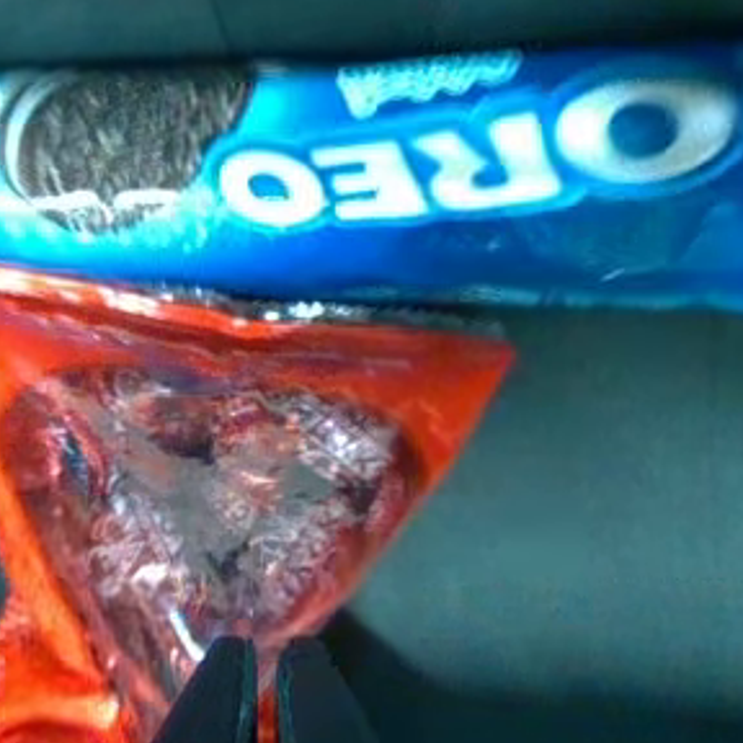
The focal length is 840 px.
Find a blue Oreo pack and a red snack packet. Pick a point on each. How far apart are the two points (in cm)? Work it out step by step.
Blue Oreo pack: pixel (656, 176), depth ≈ 14.0 cm
Red snack packet: pixel (210, 442), depth ≈ 13.9 cm
Difference in the image plane ≈ 8.7 cm
Depth difference = 14.0 - 13.9 = 0.1 cm
Total distance = √(difference in the image plane² + depth difference²) = √(8.7² + 0.1²) = 8.7 cm
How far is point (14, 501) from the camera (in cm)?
14.6
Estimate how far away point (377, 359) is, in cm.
14.9
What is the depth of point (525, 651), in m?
0.18
